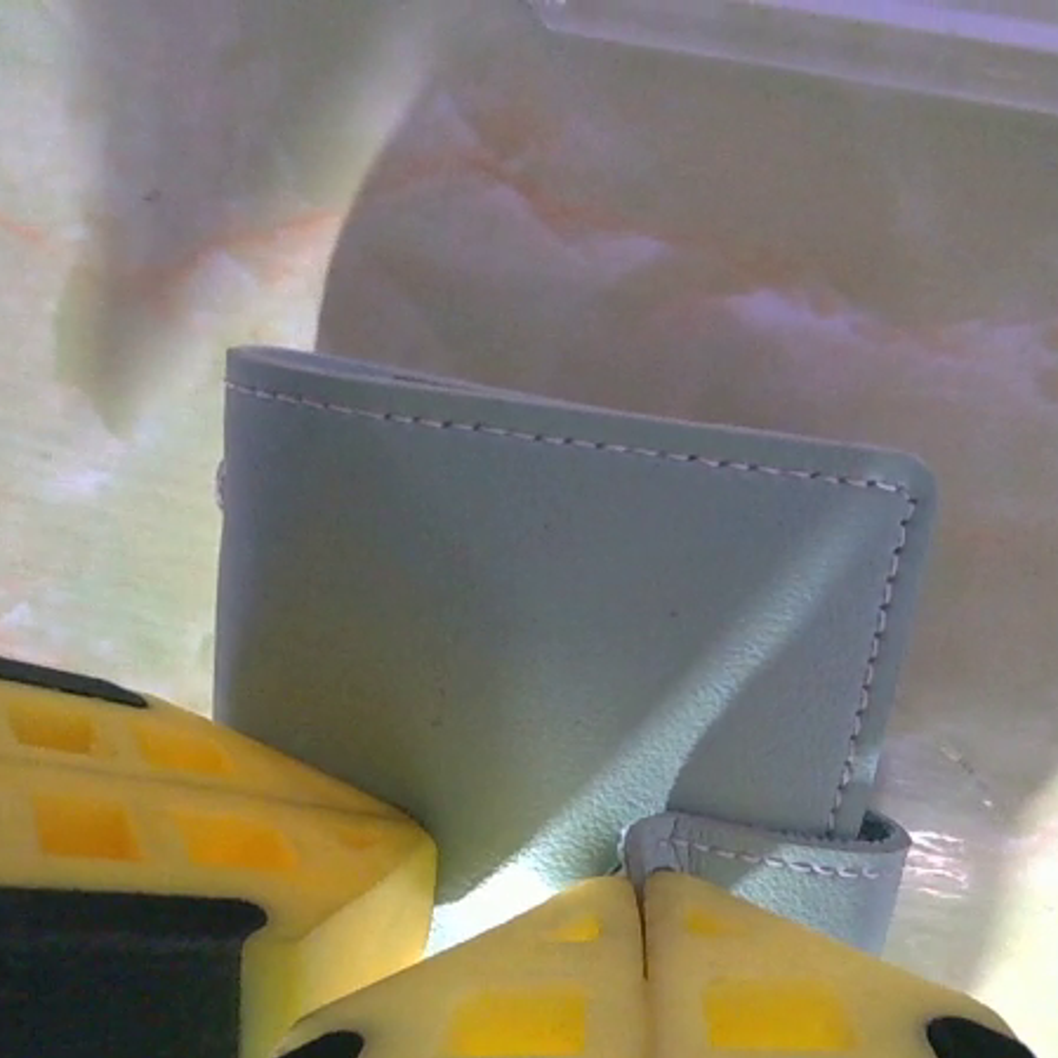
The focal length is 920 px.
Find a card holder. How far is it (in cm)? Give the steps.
Location: (552, 623)
Opposite edges: (218, 634), (892, 690)
Size in pixels = sqrt((892 - 218)^2 + (690 - 634)^2) = 676 px
Actual size ≈ 7.5 cm
Depth = focal length * actual size / size in pixels = 920 * 7.5 / 676 = 10.2 cm
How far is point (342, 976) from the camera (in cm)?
7.9
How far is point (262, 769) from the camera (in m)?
0.097
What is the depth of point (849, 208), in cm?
9.8
